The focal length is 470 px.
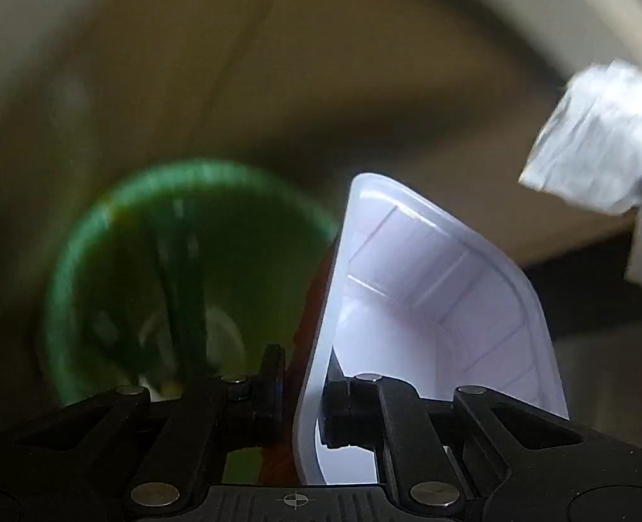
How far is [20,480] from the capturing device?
0.182 feet

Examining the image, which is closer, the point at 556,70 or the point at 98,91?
the point at 98,91

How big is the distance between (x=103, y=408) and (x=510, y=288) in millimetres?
185

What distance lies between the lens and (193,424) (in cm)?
8.0

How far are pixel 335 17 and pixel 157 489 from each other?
1.065 ft

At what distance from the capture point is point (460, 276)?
231mm

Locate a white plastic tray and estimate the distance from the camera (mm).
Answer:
(426, 304), 236 mm

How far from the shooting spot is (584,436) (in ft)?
0.24

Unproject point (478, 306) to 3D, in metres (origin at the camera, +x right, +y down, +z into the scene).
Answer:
(0.077, 0.023, 0.224)

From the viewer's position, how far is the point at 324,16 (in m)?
0.31

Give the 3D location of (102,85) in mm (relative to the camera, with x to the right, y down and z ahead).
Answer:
(-106, -86, 203)

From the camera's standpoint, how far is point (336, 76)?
33.3cm

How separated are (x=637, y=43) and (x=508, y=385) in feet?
0.74

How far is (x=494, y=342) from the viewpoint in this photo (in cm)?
20.8

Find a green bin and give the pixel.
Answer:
(141, 280)

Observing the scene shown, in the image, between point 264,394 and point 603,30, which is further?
point 603,30

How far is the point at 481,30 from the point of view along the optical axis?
284 millimetres

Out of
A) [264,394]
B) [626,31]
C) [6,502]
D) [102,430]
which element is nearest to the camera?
[6,502]
